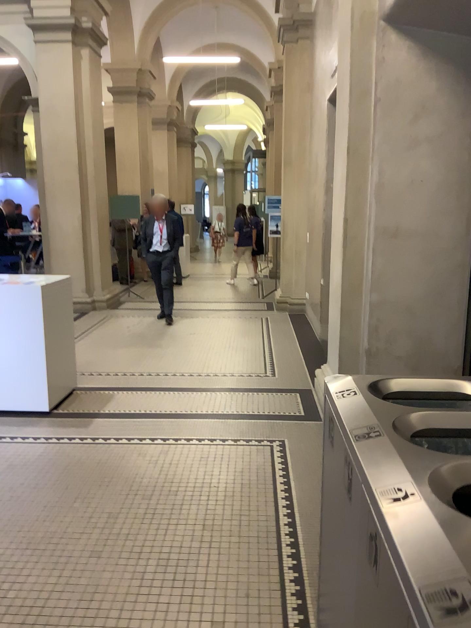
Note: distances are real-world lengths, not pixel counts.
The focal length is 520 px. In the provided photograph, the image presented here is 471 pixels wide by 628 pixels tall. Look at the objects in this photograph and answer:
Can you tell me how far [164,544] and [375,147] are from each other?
2.76 meters

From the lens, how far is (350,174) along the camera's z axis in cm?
365

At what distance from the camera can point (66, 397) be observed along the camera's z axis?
4.27m

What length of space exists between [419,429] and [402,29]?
2.88 metres

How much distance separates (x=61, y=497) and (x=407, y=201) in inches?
110

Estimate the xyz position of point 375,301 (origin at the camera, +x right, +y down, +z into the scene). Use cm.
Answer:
(100, -4, 370)

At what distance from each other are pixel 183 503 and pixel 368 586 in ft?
6.15

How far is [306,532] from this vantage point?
231cm

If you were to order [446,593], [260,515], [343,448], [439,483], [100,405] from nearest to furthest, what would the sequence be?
[446,593] → [439,483] → [343,448] → [260,515] → [100,405]

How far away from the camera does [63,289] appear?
420 cm

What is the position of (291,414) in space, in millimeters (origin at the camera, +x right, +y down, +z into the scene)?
(440, 824, 3994)

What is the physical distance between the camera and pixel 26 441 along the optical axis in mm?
3510

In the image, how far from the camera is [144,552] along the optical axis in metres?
2.36

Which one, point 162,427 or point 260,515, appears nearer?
point 260,515

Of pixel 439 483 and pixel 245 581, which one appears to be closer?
pixel 439 483

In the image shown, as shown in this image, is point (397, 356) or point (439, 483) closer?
point (439, 483)

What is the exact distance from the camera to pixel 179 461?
3.20 metres

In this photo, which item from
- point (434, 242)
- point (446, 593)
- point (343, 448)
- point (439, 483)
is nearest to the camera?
point (446, 593)

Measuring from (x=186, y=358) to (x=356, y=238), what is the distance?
2068 mm

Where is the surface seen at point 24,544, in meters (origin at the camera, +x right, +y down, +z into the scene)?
(-0.97, 1.10, 2.41)

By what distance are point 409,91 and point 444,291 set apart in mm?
1332

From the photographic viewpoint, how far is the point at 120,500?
276 cm

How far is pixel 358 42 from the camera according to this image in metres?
3.51
